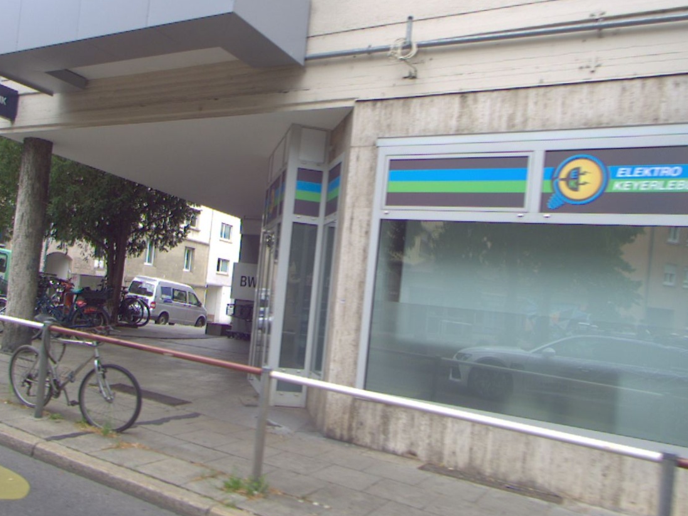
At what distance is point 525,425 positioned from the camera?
5.65m

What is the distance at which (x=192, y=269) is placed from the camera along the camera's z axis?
47491 millimetres

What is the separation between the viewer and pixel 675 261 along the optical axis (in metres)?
5.77

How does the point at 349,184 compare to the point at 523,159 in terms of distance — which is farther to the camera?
the point at 349,184

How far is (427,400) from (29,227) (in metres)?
7.00

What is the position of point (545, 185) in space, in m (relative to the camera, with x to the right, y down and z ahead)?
(1.83, -0.62, 5.83)

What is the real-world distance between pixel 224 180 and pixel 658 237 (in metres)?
7.83

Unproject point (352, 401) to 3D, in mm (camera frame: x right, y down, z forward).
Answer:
(86, 1425, 6342)

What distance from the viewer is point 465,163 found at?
6.19 metres

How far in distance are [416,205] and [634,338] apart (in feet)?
7.50

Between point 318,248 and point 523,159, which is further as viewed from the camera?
point 318,248

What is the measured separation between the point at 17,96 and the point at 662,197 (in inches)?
352

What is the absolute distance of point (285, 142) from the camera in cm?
806

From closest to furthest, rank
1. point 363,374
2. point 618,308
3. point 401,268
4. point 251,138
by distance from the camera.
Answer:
point 618,308 → point 363,374 → point 401,268 → point 251,138

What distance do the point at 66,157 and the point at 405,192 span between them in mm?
7146

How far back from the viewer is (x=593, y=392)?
549cm

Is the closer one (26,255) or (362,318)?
(362,318)

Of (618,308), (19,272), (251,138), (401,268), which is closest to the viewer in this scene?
(618,308)

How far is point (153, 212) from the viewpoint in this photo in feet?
50.1

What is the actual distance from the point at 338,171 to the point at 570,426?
11.7 feet

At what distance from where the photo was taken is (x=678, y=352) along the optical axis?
5265mm

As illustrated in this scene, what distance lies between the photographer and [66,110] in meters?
8.95

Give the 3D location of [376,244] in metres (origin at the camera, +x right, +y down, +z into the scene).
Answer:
(0.33, -0.13, 6.49)
